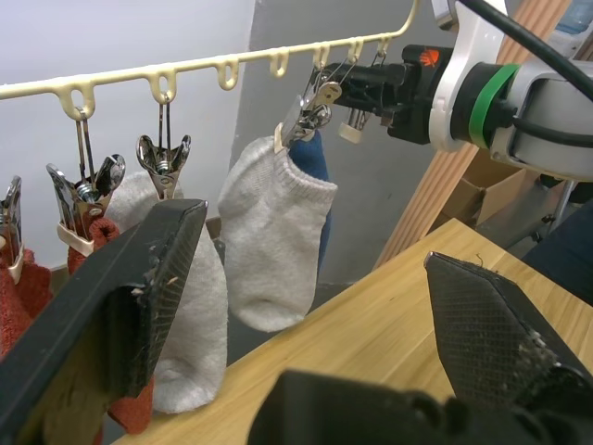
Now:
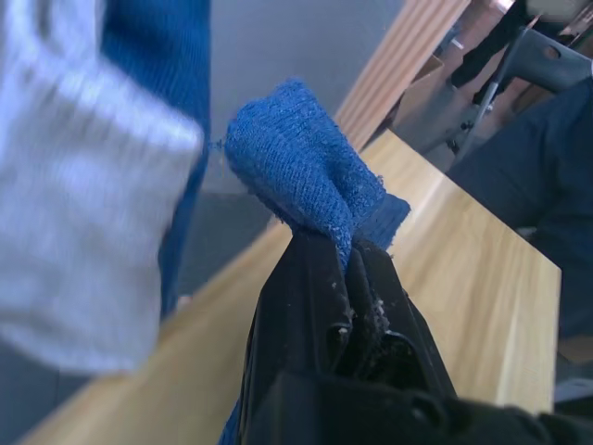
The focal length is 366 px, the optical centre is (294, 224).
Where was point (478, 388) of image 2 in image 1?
hidden
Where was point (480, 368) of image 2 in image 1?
hidden
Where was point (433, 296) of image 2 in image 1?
hidden
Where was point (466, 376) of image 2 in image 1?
hidden
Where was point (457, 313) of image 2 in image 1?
hidden
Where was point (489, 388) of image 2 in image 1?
hidden
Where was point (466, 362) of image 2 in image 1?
hidden
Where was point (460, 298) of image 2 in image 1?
hidden
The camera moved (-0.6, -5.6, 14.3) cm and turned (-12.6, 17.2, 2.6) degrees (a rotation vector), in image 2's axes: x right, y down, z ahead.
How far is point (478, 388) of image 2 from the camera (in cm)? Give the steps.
In image 1: hidden, so can't triangulate
Depth ≈ 24.5 cm
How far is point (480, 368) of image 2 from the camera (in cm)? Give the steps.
In image 1: hidden, so can't triangulate
Depth ≈ 25.6 cm
